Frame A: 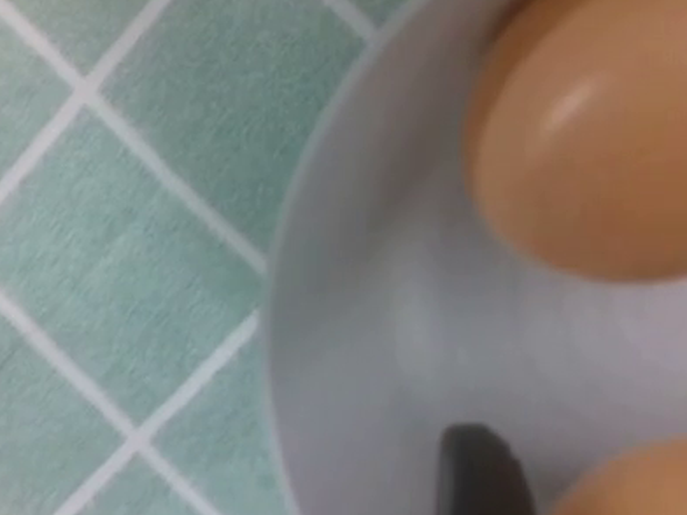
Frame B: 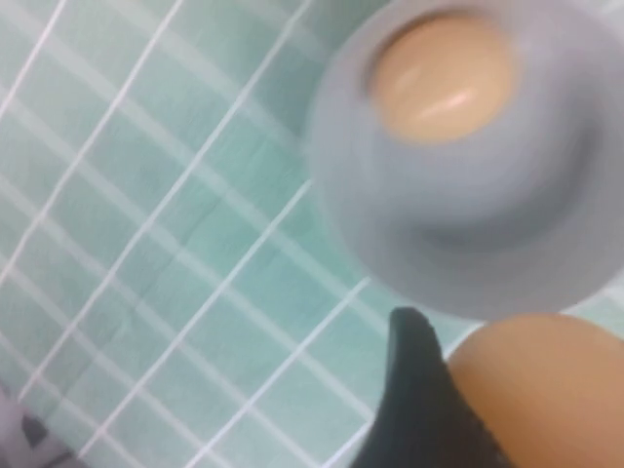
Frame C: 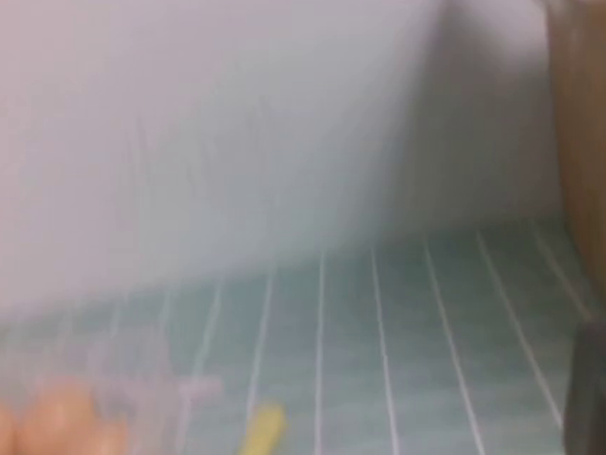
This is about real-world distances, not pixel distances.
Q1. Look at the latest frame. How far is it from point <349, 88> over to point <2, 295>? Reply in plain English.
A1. That's roughly 33.7 cm.

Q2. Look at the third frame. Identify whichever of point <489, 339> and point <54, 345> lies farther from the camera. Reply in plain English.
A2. That's point <54, 345>.

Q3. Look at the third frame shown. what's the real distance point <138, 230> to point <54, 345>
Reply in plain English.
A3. That's roughly 11.3 cm.

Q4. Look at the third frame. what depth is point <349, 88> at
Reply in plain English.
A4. Close to 65.6 cm.

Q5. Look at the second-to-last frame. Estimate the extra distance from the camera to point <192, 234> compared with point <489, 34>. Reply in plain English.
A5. Point <192, 234> is 8.9 cm farther back.

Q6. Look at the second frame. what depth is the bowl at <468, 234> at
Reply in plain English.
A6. The depth is 24.9 cm.

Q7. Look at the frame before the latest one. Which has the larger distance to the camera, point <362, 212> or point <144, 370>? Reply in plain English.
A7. Point <144, 370> is the more distant one.

